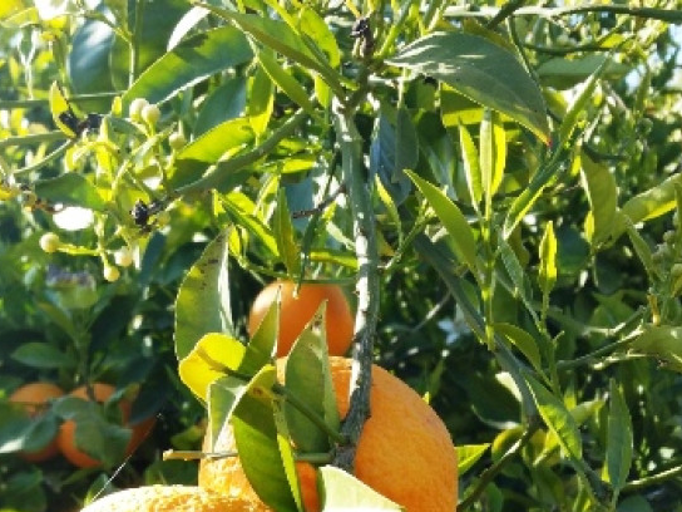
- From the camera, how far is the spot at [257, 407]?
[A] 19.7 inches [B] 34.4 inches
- A
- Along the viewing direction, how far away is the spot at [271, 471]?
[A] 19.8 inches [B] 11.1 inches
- A
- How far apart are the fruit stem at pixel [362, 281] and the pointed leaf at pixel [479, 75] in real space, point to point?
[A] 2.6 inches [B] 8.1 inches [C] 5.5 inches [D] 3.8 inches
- A
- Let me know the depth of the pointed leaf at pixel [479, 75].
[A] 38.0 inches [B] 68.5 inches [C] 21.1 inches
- C
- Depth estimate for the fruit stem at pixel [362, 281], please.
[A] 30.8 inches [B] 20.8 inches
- B
